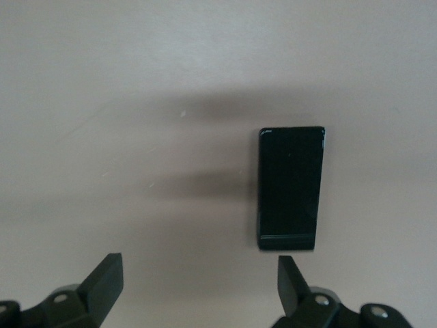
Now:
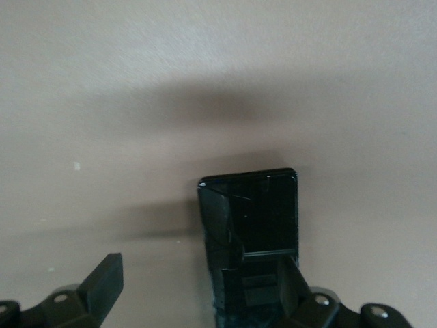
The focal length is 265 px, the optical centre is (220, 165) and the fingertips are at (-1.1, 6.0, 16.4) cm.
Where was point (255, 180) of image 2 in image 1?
[297, 132]
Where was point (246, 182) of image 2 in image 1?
[291, 133]
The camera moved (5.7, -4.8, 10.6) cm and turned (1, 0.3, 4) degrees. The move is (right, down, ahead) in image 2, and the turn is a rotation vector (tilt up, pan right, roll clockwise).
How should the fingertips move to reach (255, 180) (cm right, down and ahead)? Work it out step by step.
In image 1: (297, 132)
Lens distortion: small
Without the rotation = (297, 132) rotated by (-1, -0.3, -4) degrees = (293, 132)
Shift in y = 132 - 180 = -48 px
Pixels from centre = 132 - 165 = -33 px
Depth = (focal length * move down - pixels from centre * move ahead) / shift = (265 * (-4.8) - (-33) * 10.6) / (-48) = (-1272 - (-349.8)) / (-48) = -922.2 / (-48) = 19.2 cm
Right of the camera = (x - centre x) * depth / focal length = (255 - 220) * 19.2 / 265 = 2.5 cm
Down from the camera = (y - centre y) * depth / focal length = (180 - 165) * 19.2 / 265 = 1.1 cm
From the fingertips = (right, down, depth) - fingertips = (2.5, 1.1, 19.2) - (-1.1, 6.0, 16.4) = (3.6, -4.9, 2.8) cm
Between the fingers? no
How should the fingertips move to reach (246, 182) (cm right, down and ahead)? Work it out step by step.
In image 1: (291, 133)
Lens distortion: small
Without the rotation = (291, 133) rotated by (-1, -0.3, -4) degrees = (287, 133)
Shift in y = 133 - 182 = -49 px
Pixels from centre = 133 - 165 = -32 px
Depth = (focal length * move down - pixels from centre * move ahead) / shift = (265 * (-4.8) - (-32) * 10.6) / (-49) = (-1272 - (-339.2)) / (-49) = -932.8 / (-49) = 19.0 cm
Right of the camera = (x - centre x) * depth / focal length = (246 - 220) * 19.0 / 265 = 1.9 cm
Down from the camera = (y - centre y) * depth / focal length = (182 - 165) * 19.0 / 265 = 1.2 cm
From the fingertips = (right, down, depth) - fingertips = (1.9, 1.2, 19.0) - (-1.1, 6.0, 16.4) = (3.0, -4.8, 2.6) cm
Between the fingers? no
